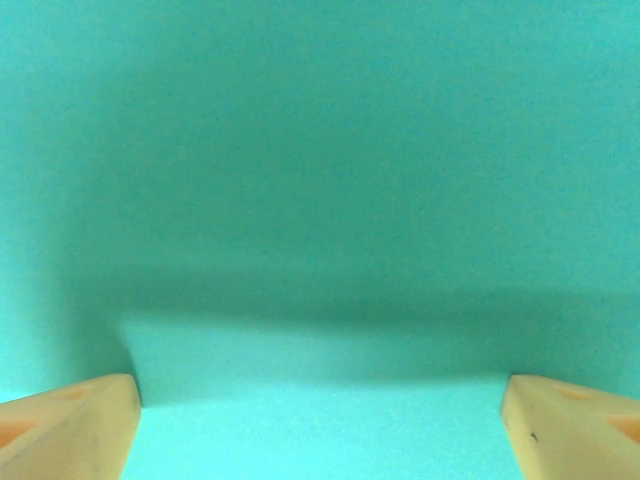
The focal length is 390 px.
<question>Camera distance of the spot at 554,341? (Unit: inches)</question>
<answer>about 3.4 in</answer>
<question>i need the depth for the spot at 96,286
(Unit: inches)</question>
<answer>about 3.3 in</answer>
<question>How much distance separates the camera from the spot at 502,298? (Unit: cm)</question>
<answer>about 8.3 cm</answer>
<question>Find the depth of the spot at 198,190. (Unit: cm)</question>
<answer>about 7.6 cm</answer>
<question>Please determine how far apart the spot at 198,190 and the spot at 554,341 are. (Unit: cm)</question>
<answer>about 8.3 cm</answer>
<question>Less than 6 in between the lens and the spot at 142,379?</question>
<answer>yes</answer>
